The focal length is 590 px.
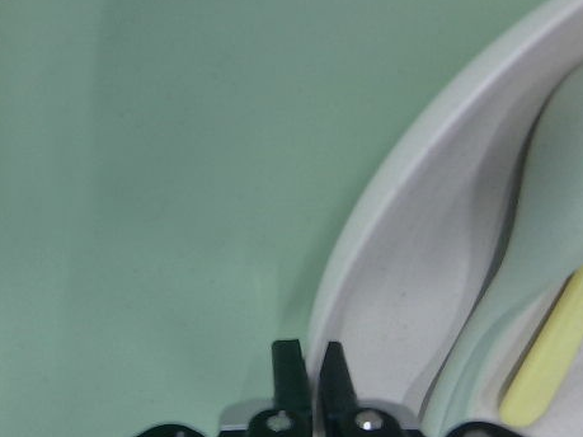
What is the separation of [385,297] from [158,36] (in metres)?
0.096

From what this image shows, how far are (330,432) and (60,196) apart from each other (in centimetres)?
8.3

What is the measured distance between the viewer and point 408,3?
16.1cm

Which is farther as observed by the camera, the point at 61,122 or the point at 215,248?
the point at 215,248

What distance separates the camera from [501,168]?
0.169m

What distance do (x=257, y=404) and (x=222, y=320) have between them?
0.051m

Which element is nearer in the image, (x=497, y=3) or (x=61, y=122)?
(x=61, y=122)

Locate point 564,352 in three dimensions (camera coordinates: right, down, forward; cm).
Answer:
(9.6, 4.7, 21.2)

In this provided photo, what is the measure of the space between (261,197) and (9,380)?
83 millimetres

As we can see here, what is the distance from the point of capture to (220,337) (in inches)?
6.93

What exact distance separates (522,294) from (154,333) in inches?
4.40

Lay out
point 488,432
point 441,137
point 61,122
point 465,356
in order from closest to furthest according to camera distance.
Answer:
point 488,432 < point 61,122 < point 441,137 < point 465,356

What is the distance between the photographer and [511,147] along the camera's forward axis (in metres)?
0.166

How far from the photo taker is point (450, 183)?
0.544 feet

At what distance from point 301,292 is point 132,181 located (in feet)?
0.214

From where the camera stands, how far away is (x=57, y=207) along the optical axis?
14.2 centimetres

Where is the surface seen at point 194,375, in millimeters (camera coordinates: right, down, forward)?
(-29, 47, 177)

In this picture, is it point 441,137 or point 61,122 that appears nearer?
point 61,122

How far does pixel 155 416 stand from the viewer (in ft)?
0.580

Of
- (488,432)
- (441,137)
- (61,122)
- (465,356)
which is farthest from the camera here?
(465,356)

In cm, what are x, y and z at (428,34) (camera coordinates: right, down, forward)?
(3.8, -5.1, 16.8)

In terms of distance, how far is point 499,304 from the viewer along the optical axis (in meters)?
0.188

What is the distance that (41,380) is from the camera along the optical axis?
0.157 metres
